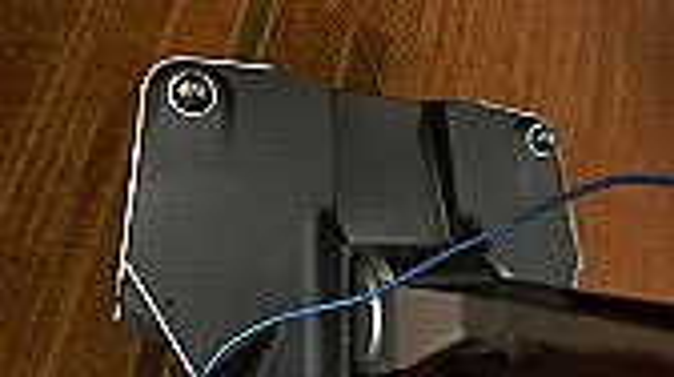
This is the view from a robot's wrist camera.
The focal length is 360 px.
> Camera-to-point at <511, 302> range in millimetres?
234 millimetres
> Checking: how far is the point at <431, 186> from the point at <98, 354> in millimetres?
611 millimetres
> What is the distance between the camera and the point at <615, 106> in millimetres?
1141 millimetres
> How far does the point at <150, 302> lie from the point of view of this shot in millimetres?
363 millimetres
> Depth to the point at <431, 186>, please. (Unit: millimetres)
556 millimetres
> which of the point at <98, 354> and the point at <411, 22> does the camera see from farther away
The point at <411, 22>
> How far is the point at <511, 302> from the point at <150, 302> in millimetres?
327 millimetres
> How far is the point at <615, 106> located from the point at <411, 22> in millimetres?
751 millimetres
